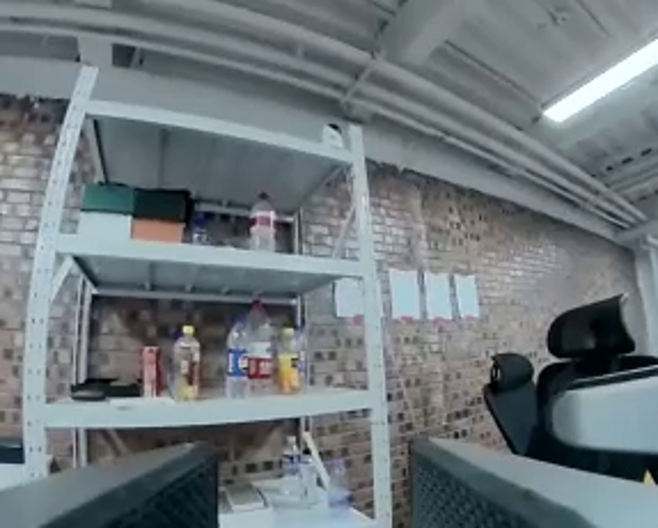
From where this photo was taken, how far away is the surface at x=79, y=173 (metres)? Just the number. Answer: 1.322
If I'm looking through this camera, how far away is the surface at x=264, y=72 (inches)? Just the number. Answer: 64.1
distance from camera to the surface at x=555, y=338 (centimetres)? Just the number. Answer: 101.1
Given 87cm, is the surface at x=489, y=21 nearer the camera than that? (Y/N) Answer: N.
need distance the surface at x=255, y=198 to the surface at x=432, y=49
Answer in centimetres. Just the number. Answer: 127.2
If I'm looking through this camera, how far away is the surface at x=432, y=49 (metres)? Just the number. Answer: 1.702
